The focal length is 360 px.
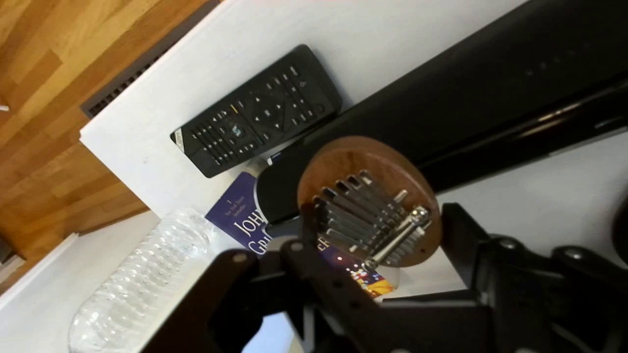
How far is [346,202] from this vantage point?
6.15 inches

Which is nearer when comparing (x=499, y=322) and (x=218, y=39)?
(x=499, y=322)

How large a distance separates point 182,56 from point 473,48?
0.23m

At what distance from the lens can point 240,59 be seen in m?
0.29

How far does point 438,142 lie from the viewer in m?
0.19

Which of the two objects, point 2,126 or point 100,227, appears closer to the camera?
point 2,126

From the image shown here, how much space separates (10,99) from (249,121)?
1872mm

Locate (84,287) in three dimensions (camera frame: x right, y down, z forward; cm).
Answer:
(-87.8, 41.2, 136.6)

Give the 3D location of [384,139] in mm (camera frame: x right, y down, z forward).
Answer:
(41, -24, 216)

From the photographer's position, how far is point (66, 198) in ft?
6.65

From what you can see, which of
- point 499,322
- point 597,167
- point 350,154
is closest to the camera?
point 499,322

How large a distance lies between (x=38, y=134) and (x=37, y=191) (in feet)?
1.88

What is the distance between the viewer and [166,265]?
0.43 m

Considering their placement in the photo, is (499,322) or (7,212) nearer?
(499,322)

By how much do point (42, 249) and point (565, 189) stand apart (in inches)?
130.23

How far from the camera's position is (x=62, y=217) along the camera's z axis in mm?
2210

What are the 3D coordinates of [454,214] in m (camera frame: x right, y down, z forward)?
(0.058, 0.015, 0.151)

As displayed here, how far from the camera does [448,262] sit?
0.36 metres

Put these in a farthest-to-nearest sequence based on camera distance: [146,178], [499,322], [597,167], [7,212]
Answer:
[7,212]
[146,178]
[597,167]
[499,322]

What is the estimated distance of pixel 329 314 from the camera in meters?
0.09

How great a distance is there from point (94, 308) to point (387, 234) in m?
0.35

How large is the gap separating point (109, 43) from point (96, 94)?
0.27m

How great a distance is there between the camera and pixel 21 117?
1657 millimetres
